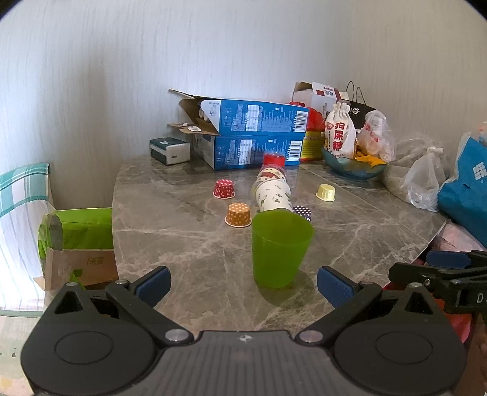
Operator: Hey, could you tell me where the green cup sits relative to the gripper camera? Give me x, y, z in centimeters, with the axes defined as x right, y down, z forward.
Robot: (4.8, 2.2, 28.1)
